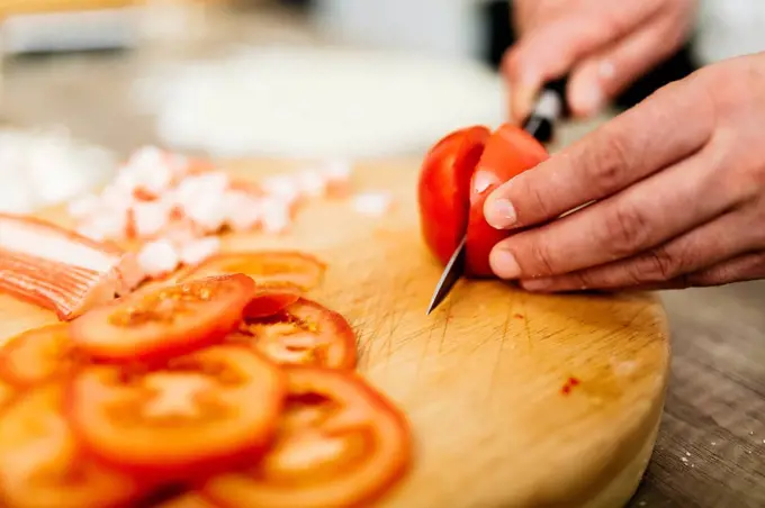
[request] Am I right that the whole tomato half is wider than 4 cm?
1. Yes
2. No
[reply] 1
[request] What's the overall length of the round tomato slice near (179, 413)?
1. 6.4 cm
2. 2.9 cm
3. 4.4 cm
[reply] 1
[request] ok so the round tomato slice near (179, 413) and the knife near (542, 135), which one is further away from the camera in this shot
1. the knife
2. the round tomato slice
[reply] 1
